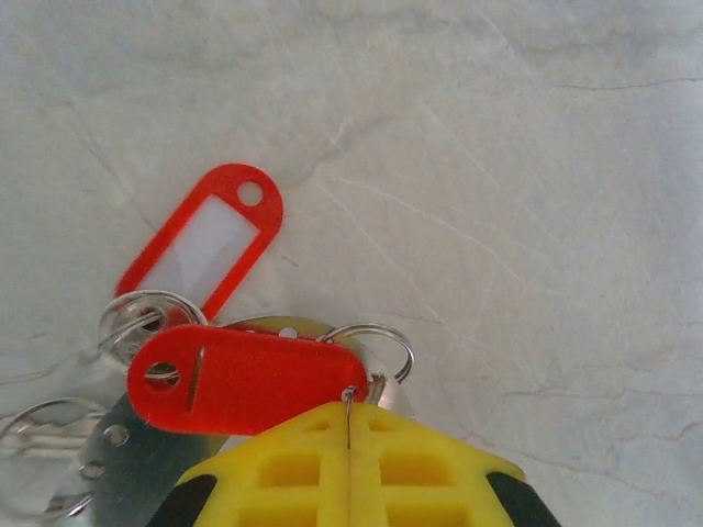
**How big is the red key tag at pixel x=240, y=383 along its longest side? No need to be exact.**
2 inches.

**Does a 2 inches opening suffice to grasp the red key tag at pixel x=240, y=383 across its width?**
Yes.

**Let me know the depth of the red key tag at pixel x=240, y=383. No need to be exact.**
4 inches.

